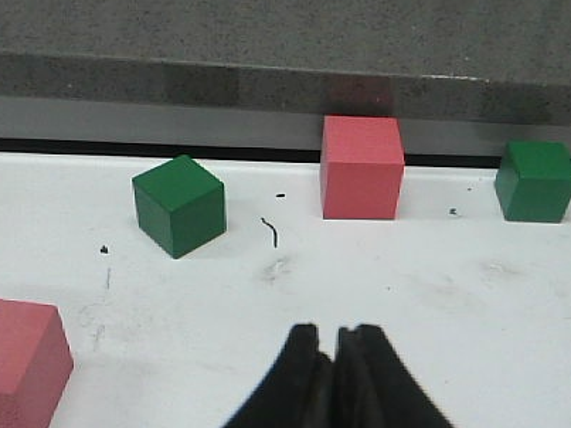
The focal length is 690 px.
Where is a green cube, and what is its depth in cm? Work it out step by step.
Pixel: (180, 206)
Edges: (163, 165), (199, 245)
Size in pixels = sqrt((199 - 163)^2 + (245 - 165)^2) = 88 px
True size ≈ 6.5 cm
Depth = focal length * true size / size in pixels = 690 * 6.5 / 88 = 51.0 cm
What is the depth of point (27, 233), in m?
0.523
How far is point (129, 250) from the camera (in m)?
0.520
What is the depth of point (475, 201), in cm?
59.8
